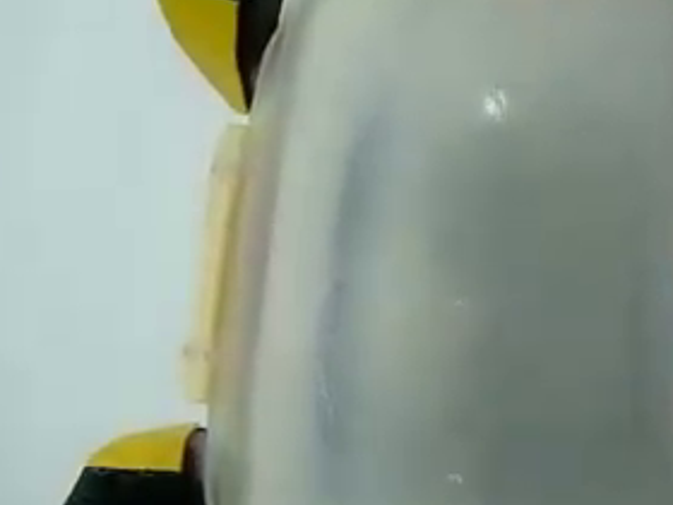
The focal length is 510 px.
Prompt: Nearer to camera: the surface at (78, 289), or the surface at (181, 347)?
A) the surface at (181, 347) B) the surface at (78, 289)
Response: A

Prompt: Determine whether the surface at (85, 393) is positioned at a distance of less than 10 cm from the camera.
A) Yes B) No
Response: B

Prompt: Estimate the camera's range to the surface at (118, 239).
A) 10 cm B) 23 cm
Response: B

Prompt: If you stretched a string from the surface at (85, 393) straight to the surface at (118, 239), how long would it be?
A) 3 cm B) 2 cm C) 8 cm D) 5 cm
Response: C

